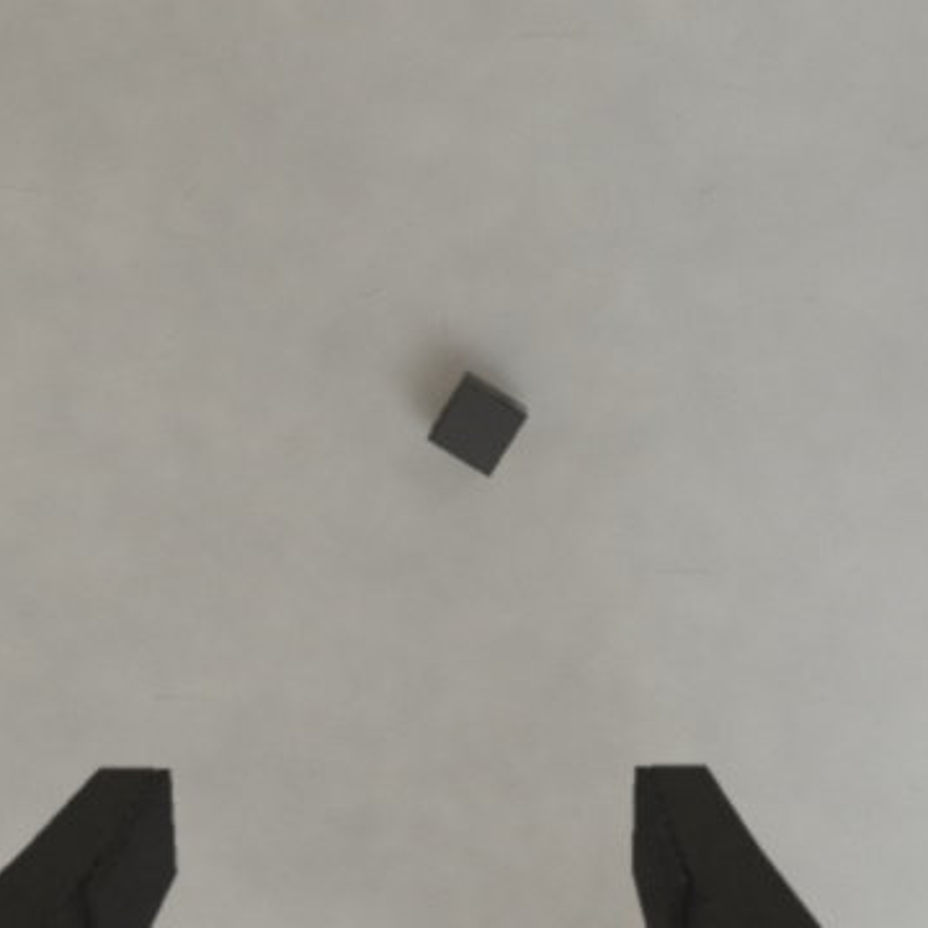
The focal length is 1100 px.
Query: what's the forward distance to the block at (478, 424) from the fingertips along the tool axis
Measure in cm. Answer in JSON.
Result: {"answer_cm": 21.4}
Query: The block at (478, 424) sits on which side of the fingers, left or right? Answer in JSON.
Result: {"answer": "right"}
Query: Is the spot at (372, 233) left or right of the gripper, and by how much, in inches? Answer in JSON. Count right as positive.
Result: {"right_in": -1.0}
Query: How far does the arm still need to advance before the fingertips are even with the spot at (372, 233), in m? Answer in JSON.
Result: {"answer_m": 0.238}
